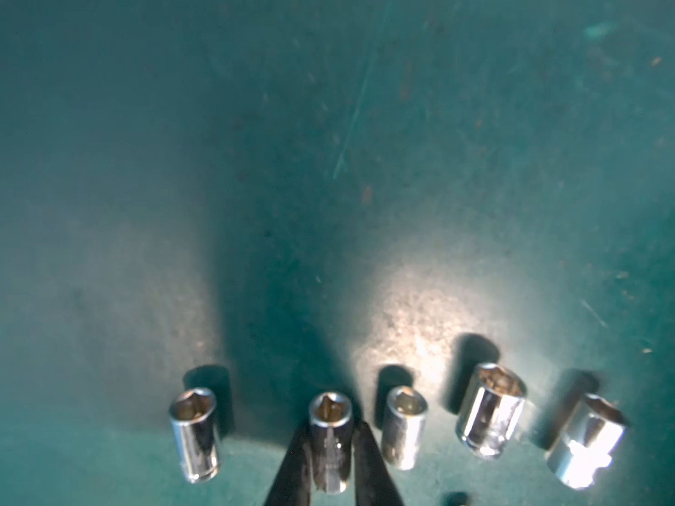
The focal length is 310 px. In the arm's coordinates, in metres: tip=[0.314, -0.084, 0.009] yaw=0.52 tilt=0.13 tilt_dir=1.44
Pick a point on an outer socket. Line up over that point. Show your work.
Outer socket: pixel (492, 405)
Spot straight below the gripper: (334, 414)
Offset right in the picture ≈ 0.041 m
Offset up in the picture ≈ 0.013 m
Picture right, in the arm's axes = (cos(yaw), sin(yaw)) = (cos(0.52), sin(0.52)) = (0.868, 0.497)
Picture up, in the arm's axes = (-sin(yaw), cos(yaw)) = (-0.497, 0.868)
Move = offset right × picture right + offset up × picture up = 0.041 × (0.868, 0.497) + 0.013 × (-0.497, 0.868) = (0.029, 0.032) m
Target = tip + move = (0.314, -0.084) + (0.029, 0.032) = (0.343, -0.052) m
Length of the move = √(0.029² + 0.032²) = 0.043 m
Lined up already (within 0.02 m)? 0.043 ≥ 0.02, so no
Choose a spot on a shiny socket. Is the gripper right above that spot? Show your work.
Shiny socket: pixel (191, 410)
Spot straight below the gripper: (334, 414)
Offset right in the picture ≈ -0.038 m
Offset up in the picture ≈ 0.014 m
Picture right, in the arm's axes = (cos(yaw), sin(yaw)) = (cos(0.52), sin(0.52)) = (0.868, 0.497)
Picture up, in the arm's axes = (-sin(yaw), cos(yaw)) = (-0.497, 0.868)
Move = offset right × picture right + offset up × picture up = -0.038 × (0.868, 0.497) + 0.014 × (-0.497, 0.868) = (-0.040, -0.007) m
Target = tip + move = (0.314, -0.084) + (-0.040, -0.007) = (0.274, -0.091) m
Length of the move = √((-0.040)² + (-0.007)²) = 0.041 m
Lined up (within 0.02 m)? 0.041 ≥ 0.02, so no
